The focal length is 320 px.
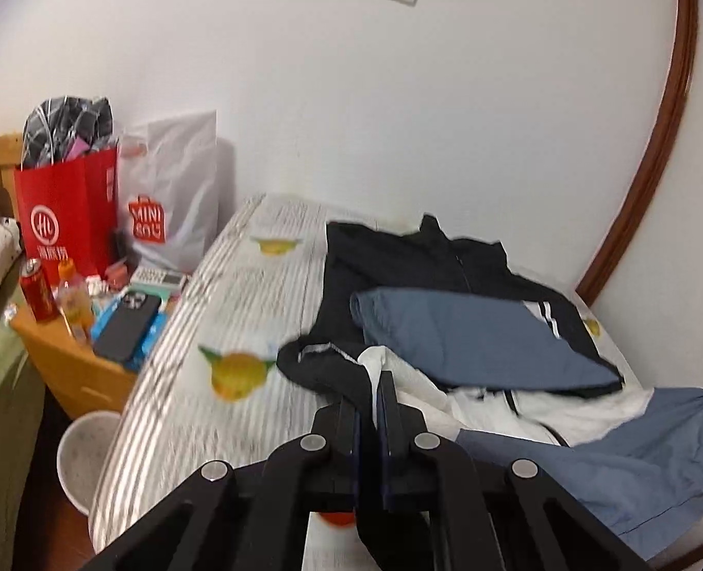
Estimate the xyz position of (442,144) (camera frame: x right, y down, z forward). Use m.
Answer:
(0.192, -0.305, 0.614)

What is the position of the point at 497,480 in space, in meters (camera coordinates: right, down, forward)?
(0.036, 0.048, 0.062)

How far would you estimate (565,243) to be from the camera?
748 mm

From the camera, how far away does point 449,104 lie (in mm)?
567

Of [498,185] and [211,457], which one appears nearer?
[211,457]

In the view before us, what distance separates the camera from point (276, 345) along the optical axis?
32.0 cm

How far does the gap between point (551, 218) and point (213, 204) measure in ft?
2.701

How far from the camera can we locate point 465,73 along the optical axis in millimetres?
526

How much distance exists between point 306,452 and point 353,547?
0.168m

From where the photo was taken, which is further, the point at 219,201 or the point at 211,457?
the point at 219,201

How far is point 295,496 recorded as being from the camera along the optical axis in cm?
5.5

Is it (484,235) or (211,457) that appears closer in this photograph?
(211,457)

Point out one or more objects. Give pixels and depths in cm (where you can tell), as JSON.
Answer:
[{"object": "white bin", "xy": [84, 456]}, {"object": "blue sleeve", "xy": [479, 342]}, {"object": "wooden side table", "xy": [77, 363]}, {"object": "red paper bag", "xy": [64, 219]}, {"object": "white shopping bag", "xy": [175, 198], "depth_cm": 52.2}, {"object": "fruit-print cloth", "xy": [247, 333], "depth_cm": 32.4}]

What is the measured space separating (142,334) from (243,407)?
25.3 cm

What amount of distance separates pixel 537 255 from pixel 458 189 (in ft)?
1.038

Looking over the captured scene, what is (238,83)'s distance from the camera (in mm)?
523

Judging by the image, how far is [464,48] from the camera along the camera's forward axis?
49.3 cm

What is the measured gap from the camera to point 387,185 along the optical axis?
0.663 m
